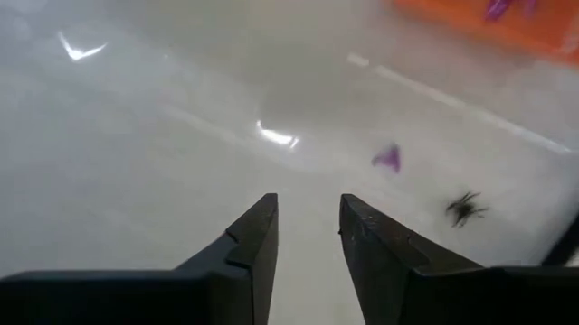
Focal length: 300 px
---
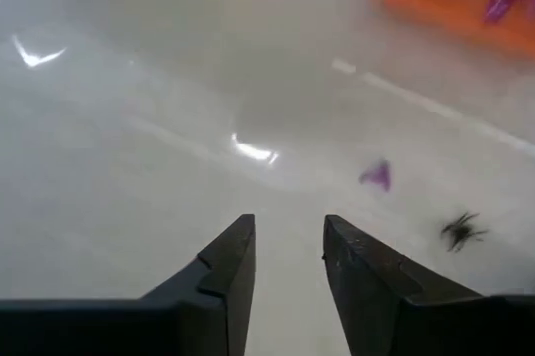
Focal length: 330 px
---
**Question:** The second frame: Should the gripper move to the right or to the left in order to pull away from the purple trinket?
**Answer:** left

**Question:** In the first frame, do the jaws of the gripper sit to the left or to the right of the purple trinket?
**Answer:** left

